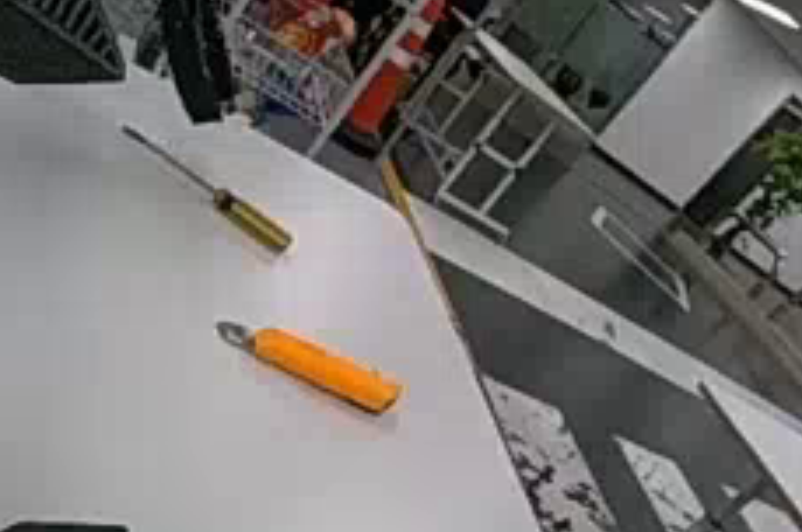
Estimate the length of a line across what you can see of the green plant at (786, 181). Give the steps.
Real span ≈ 79.0 cm
Edges: (771, 133), (796, 213)
Span in the image = sqrt((796 - 771)^2 + (213 - 133)^2) = 84 px
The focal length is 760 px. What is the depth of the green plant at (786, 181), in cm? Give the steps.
Depth = focal length * real span / span in the image = 760 * 79.0 / 84 = 714.8 cm
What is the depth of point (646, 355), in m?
4.14
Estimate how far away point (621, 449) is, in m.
2.91
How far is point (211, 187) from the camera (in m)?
0.70
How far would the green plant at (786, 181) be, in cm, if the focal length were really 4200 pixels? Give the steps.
Depth = focal length * real span / span in the image = 4200 * 79.0 / 84 = 3950.0 cm
